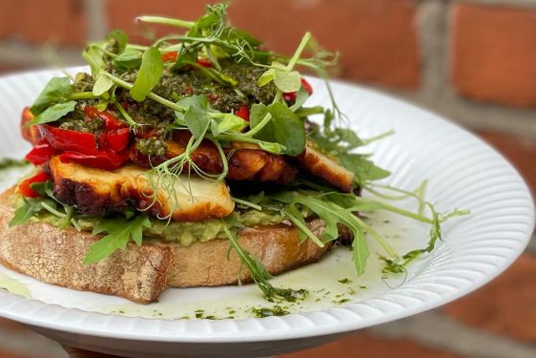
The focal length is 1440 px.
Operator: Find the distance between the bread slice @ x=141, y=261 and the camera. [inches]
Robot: Around 24.3 in.
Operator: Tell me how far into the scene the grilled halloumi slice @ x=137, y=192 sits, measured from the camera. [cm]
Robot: Around 61.3 cm.
